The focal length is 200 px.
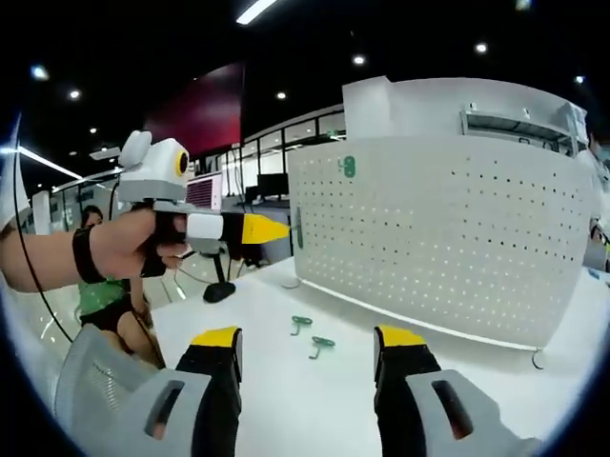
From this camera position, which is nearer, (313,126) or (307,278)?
(307,278)

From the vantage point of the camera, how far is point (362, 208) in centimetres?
39.5

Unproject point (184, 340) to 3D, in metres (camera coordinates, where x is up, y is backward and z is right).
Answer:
(-0.223, -0.325, -0.262)

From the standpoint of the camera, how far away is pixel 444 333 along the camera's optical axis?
0.30 metres

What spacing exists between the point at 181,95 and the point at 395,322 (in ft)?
3.40

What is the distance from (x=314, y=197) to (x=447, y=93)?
9.074ft

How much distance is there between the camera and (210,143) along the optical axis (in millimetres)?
574

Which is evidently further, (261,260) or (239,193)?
(239,193)

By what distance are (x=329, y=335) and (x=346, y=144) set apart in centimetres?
38.7

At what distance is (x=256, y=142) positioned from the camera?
16.576 ft

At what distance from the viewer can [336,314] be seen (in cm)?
42.4

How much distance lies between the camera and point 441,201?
0.921ft

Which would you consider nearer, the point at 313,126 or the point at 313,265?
the point at 313,265

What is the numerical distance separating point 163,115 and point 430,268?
41.41 inches

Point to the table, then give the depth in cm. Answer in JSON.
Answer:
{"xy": [457, 358], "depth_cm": 23.4}

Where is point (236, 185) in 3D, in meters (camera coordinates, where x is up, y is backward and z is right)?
(1.455, -5.442, -2.064)

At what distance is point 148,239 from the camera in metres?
0.15

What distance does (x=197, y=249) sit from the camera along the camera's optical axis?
17.3cm
